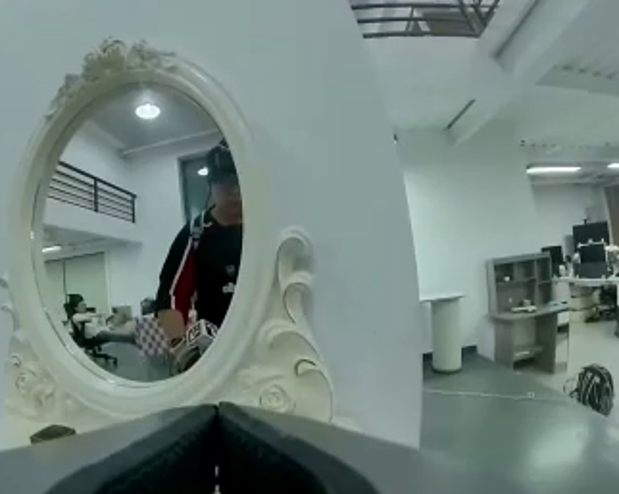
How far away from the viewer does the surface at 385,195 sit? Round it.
Approximately 18 in.
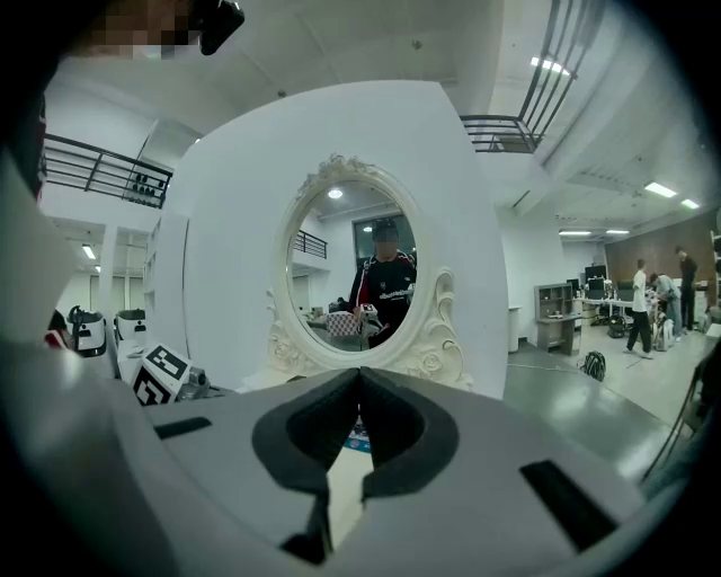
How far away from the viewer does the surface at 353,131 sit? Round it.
Approximately 20 in.
